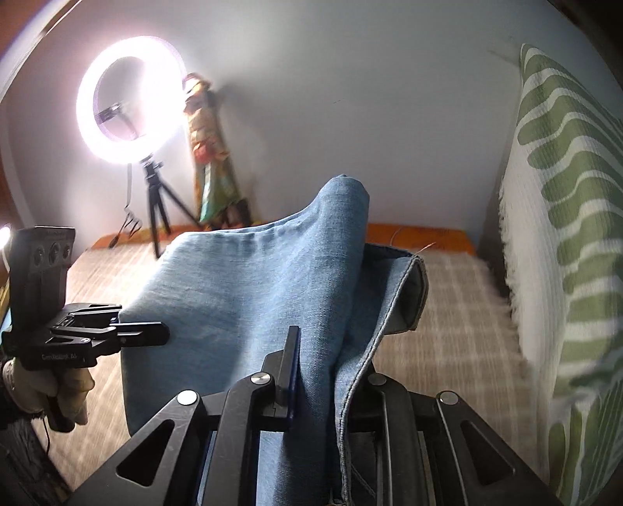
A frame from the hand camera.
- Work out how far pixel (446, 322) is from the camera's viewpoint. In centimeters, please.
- 27.0 cm.
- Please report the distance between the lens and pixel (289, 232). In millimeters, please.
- 195 mm.
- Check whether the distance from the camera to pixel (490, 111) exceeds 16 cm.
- Yes.
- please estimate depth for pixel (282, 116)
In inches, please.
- 14.0 in.
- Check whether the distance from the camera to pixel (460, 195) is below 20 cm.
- No.
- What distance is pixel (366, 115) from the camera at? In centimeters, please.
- 33.4 cm.
